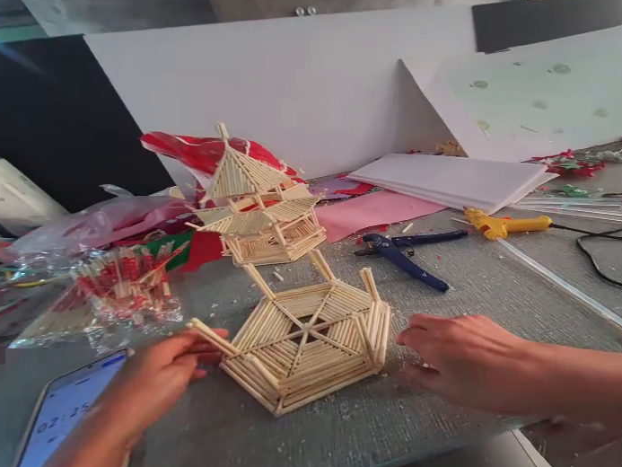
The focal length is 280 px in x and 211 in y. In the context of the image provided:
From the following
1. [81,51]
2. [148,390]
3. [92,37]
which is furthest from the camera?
[92,37]

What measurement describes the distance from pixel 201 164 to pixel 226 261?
11.25 inches

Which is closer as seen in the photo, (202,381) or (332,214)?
(202,381)

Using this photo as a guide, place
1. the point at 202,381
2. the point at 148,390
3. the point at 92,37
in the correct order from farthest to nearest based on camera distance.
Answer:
1. the point at 92,37
2. the point at 202,381
3. the point at 148,390

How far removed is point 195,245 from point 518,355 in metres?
0.619

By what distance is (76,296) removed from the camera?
0.522 meters

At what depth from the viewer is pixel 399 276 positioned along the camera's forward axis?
0.394 m

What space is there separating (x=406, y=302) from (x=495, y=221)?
244mm

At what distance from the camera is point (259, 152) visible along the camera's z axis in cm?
64.4

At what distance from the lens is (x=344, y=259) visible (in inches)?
18.46

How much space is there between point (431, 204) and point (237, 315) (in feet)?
1.473

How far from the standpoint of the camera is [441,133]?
90.7 centimetres

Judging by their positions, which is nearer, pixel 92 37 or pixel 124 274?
pixel 124 274

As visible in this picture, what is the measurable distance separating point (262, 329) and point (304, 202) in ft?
0.846

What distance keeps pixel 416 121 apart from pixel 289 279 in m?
0.863

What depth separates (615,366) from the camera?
0.500 ft

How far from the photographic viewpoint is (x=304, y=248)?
524 millimetres

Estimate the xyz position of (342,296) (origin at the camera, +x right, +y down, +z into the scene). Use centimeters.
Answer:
(4.5, 10.8, 37.9)

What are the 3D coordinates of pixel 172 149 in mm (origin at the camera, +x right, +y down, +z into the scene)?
(-289, -245, 660)

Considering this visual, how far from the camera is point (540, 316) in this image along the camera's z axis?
0.275 m

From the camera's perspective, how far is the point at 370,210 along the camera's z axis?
0.615m

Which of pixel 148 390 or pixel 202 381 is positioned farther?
pixel 202 381

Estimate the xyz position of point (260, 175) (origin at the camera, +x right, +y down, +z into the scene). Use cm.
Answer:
(-7.4, -12.3, 45.7)
